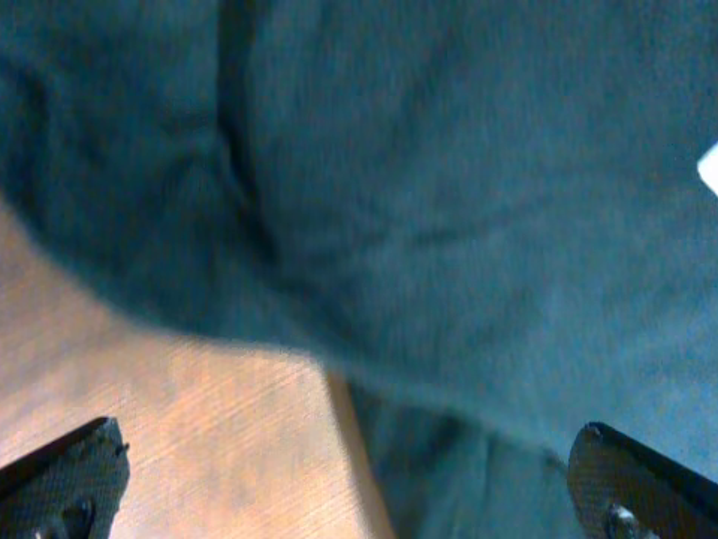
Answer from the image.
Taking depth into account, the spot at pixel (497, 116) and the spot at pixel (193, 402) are 11.7 cm apart.
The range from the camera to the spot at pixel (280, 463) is 15.5 cm.
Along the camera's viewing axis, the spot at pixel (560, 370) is 14.7 cm out.
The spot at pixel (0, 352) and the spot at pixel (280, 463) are 8.6 cm apart.
